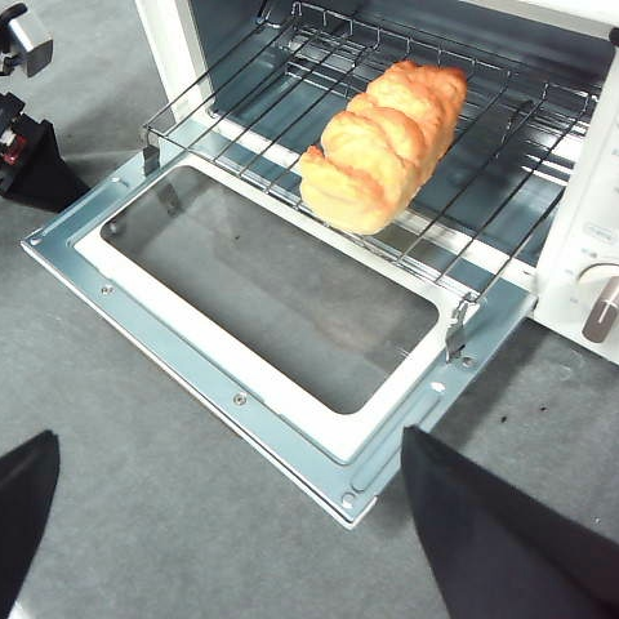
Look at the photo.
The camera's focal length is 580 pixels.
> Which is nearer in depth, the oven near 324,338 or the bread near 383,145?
The bread.
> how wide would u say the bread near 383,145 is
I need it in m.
0.059 m.
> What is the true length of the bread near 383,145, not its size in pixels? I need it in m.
0.107 m.
